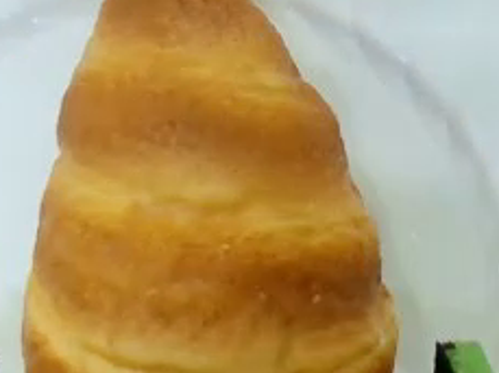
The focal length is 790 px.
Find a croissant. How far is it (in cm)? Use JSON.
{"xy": [212, 332], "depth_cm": 11.9}
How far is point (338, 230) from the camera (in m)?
0.13
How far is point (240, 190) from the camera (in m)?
0.12
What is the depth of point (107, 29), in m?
0.13
